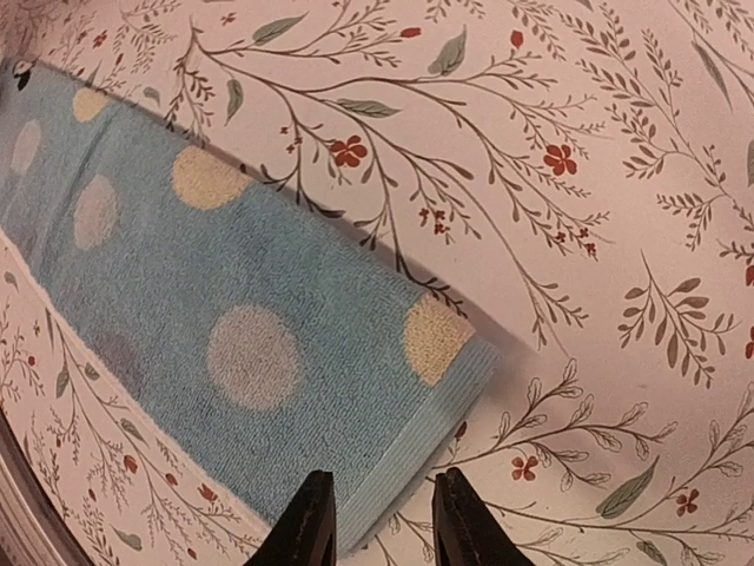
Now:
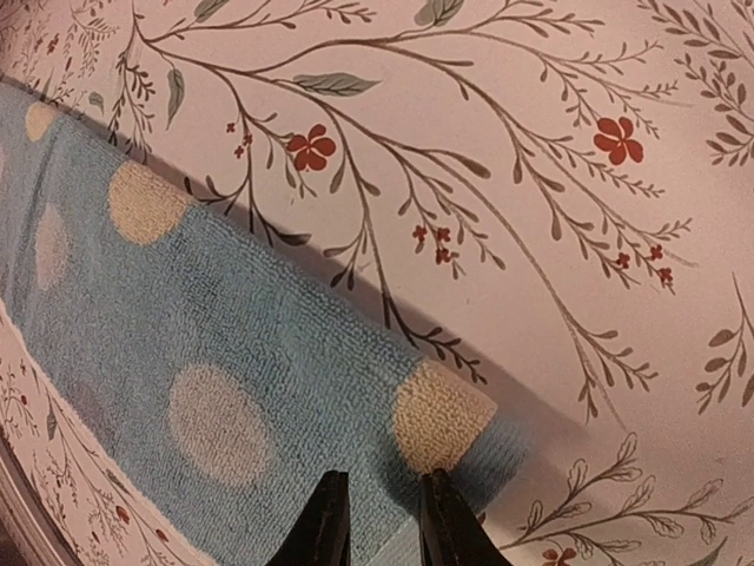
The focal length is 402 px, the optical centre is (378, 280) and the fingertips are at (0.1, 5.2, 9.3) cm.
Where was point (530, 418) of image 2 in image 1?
[498, 342]
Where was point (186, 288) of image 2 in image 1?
[243, 244]
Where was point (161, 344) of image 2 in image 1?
[209, 292]
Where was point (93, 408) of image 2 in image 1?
[123, 355]
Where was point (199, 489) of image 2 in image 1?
[226, 419]
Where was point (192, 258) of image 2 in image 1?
[250, 222]
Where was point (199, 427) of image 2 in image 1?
[237, 359]
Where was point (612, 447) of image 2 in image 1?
[558, 369]
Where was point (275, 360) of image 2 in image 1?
[312, 299]
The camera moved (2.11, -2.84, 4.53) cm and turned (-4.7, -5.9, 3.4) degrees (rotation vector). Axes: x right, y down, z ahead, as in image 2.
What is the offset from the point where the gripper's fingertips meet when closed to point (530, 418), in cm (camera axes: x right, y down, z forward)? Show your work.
Match in image 1: (498, 342)
Lens distortion: too large to triangulate
Depth ≈ 10.0 cm
Right of the camera ≈ 4.1 cm
Down from the camera ≈ 3.8 cm
From the fingertips = (right, down, depth) − fingertips = (4.1, 3.8, 10.0) − (0.1, 5.2, 9.3) = (4.0, -1.4, 0.7) cm
Would closing now pinch that exact spot? maybe
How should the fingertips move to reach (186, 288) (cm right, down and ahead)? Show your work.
Match in image 1: (243, 244)
Lens distortion: large, but it has little effect on this depth
Without the rotation = (243, 244) rotated by (4.7, 5.9, -3.4) degrees = (284, 219)
Parallax in x = 284 − 186 = 98 px
Pixels from centre = 284 − 378 = -94 px
Depth = (focal length × move right − pixels from centre × move ahead) / parallax = (402 × 2.11 − (-94) × 4.53) / 98 = (848.22 − (-425.82)) / 98 = 1274.04 / 98 = 13.0 cm
Right of the camera ≈ -6.7 cm
Down from the camera ≈ 0.3 cm
From the fingertips = (right, down, depth) − fingertips = (-6.7, 0.3, 13.0) − (0.1, 5.2, 9.3) = (-6.8, -4.9, 3.7) cm
Would closing now pinch that exact spot? no
